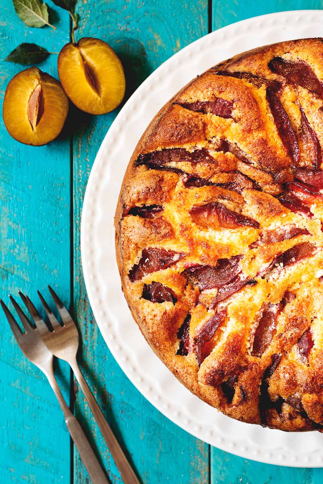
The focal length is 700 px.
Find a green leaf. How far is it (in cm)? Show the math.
Pixel: (27, 54)
Edges: (5, 57), (48, 52)
Apparent size = √((48 − 5)² + (57 − 52)²) = 43 px
Physical size ≈ 2.9 cm
Distance from the camera = focal length × physical size / apparent size = 700 × 2.9 / 43 = 47.2 cm
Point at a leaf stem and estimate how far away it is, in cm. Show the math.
Pixel: (74, 26)
Edges: (70, 10), (74, 44)
Apparent size = √((74 − 70)² + (44 − 10)²) = 34 px
Physical size ≈ 2.3 cm
Distance from the camera = focal length × physical size / apparent size = 700 × 2.3 / 34 = 47.4 cm
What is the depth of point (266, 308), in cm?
36.7
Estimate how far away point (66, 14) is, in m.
0.470
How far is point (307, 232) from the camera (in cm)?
36.7
